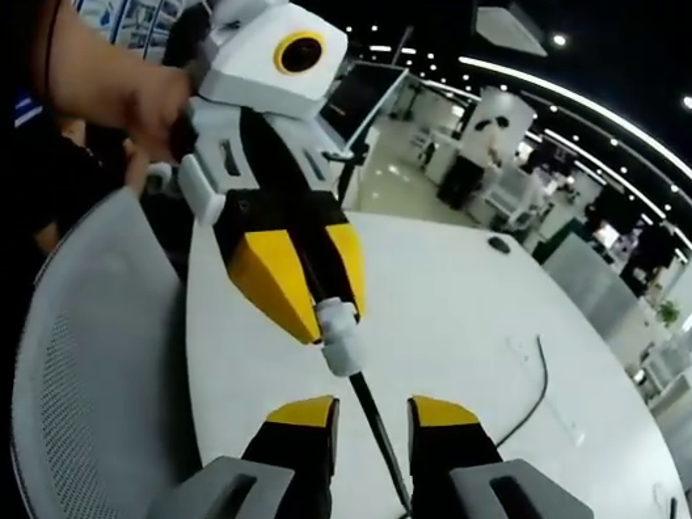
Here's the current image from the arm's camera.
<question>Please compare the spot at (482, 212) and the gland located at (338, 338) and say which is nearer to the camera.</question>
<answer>the gland located at (338, 338)</answer>
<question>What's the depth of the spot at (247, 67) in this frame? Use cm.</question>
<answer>about 10.7 cm</answer>
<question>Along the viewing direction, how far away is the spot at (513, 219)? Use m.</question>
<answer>about 2.629 m</answer>
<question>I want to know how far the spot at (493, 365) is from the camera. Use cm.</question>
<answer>about 43.8 cm</answer>
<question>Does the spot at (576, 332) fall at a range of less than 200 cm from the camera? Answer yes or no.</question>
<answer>yes</answer>
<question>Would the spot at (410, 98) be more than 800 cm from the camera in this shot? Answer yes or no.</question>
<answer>no</answer>
